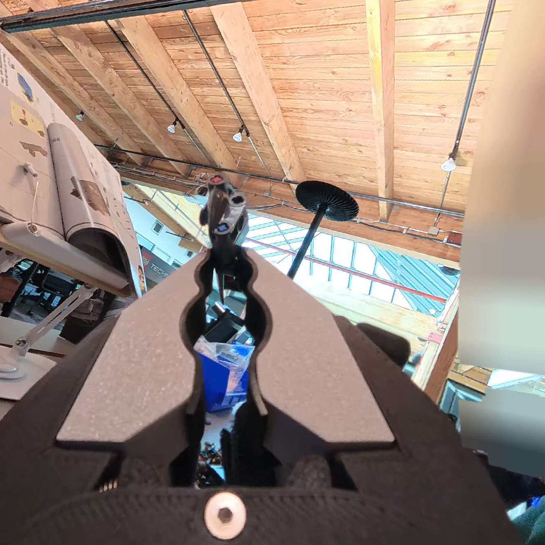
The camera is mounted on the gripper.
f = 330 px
Query: Tell me whether pixel (x=257, y=316) is closer to the camera than pixel (x=320, y=493). (Y/N)
Result: N.
Query: Tell me whether pixel (x=47, y=281) is closer to the camera than pixel (x=232, y=238). (Y/N)
Result: N.
Query: Tell me whether pixel (x=31, y=301) is closer to the camera than pixel (x=108, y=71). (Y/N)
Result: Y.
Query: What's the spatial distance between pixel (x=108, y=71) and pixel (x=16, y=540)?
Result: About 5612 millimetres.
Query: Quick one: depth of pixel (x=16, y=540)?
Result: About 40 millimetres.
Query: How far apart are pixel (x=232, y=238) and pixel (x=47, y=281) in real space, point to point?
Result: About 4152 millimetres.
